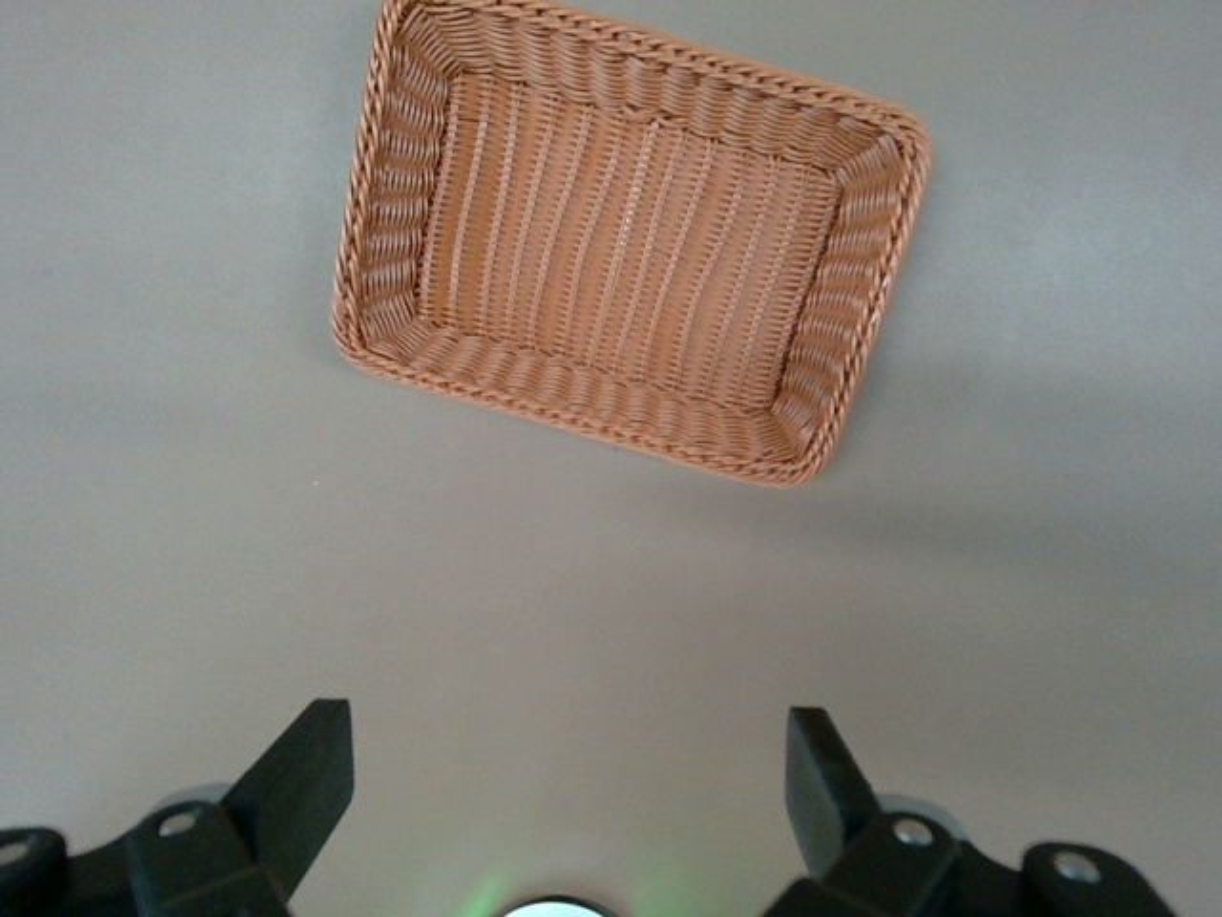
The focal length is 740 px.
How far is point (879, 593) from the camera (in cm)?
58.6
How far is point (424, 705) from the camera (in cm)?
63.3
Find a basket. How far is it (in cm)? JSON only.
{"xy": [621, 234], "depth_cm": 52.0}
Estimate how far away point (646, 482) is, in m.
0.57
